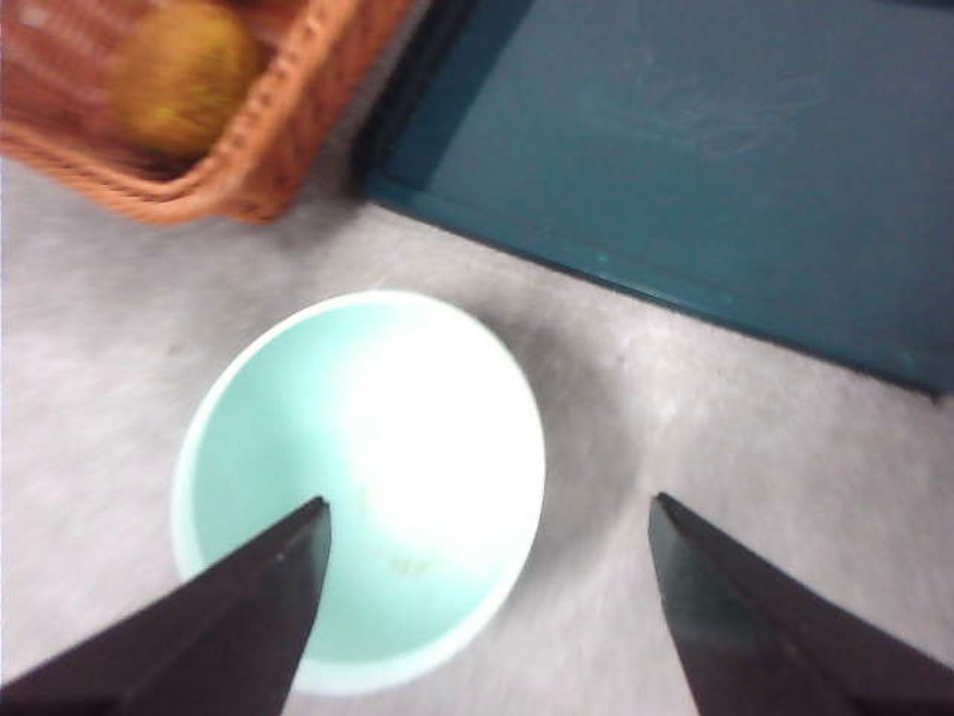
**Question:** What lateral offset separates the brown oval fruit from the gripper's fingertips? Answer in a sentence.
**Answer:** The off-center distance of the brown oval fruit from the gripper centerline is 5.3 inches to the left.

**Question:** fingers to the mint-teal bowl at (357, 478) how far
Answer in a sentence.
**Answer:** Right now, the mint-teal bowl is 5.9 inches from the gripper tips.

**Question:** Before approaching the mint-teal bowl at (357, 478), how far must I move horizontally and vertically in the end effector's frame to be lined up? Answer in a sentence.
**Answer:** The alignment correction needed for the mint-teal bowl at (357, 478) in the tool frame is 2.1 inches to the left and 2.7 inches down.

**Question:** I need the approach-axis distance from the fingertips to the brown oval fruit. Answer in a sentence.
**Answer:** Counting only the direction the gripper points, the brown oval fruit is ahead of the jaw tips by 8.8 inches.

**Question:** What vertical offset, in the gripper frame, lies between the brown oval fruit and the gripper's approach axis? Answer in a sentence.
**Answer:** Measured in the wrist cam image, the brown oval fruit's vertical distance from the end effector's aim line is 3.2 inches up.

